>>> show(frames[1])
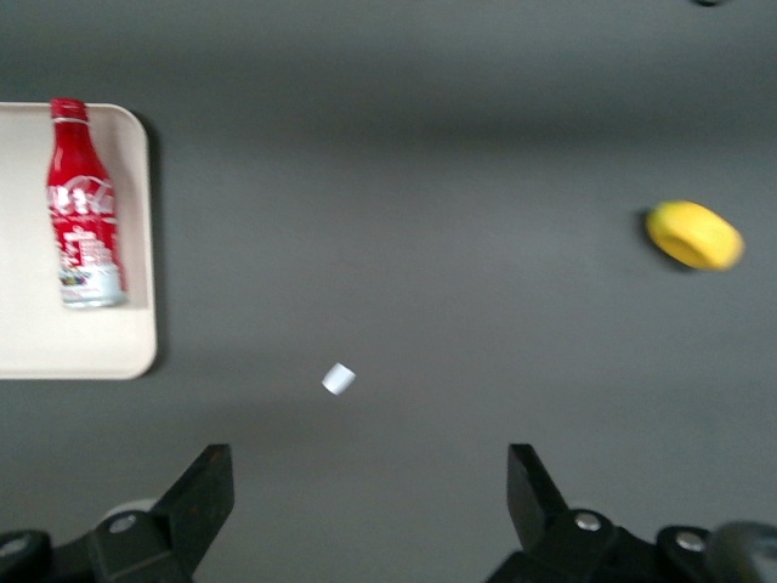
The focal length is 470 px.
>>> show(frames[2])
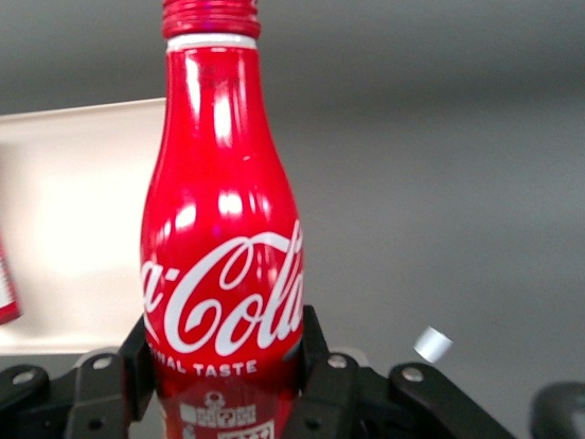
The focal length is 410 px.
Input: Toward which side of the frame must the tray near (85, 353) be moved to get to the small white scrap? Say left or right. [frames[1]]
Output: right
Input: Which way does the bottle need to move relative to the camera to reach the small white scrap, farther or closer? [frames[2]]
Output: farther
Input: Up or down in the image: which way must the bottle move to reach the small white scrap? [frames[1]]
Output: down
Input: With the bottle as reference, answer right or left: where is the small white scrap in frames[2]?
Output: right
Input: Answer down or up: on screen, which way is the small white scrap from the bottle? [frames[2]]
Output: down
